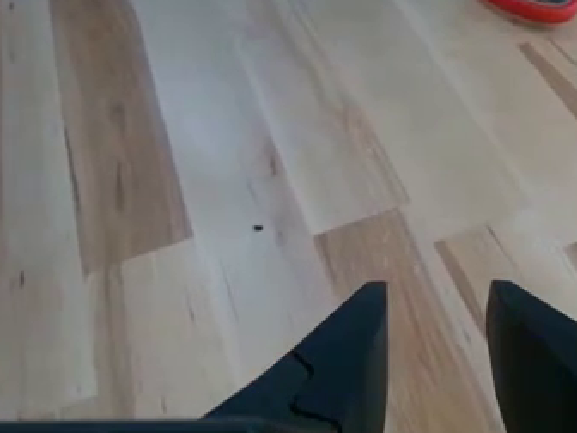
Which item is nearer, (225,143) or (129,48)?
(225,143)

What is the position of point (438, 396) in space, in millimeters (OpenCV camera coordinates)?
(51, 61, 184)

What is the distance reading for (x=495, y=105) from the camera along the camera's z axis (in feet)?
0.817

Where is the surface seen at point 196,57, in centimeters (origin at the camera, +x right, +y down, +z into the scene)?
(-4.5, -8.1, 29.4)

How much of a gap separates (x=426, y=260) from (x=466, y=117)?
7.8 centimetres

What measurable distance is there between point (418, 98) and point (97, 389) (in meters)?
0.178

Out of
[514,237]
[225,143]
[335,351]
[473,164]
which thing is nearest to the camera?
[335,351]

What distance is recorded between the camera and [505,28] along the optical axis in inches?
10.86

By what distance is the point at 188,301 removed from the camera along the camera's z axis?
8.63 inches

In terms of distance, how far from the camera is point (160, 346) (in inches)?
8.31

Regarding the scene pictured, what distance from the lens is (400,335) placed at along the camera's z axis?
0.649ft

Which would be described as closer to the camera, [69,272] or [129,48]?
[69,272]

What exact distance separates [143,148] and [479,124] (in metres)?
0.153

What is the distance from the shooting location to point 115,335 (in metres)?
0.216

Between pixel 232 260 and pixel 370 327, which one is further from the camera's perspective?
pixel 232 260

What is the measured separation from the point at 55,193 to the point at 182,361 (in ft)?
0.328

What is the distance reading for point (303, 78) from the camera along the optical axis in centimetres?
27.6

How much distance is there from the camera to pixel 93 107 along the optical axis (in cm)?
28.3

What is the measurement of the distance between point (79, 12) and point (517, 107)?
239 millimetres

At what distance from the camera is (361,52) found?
28.0 centimetres

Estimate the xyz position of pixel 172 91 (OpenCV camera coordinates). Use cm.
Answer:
(-5.4, -6.0, 28.2)

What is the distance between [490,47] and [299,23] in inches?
4.00

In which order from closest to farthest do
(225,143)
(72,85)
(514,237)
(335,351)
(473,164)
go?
1. (335,351)
2. (514,237)
3. (473,164)
4. (225,143)
5. (72,85)
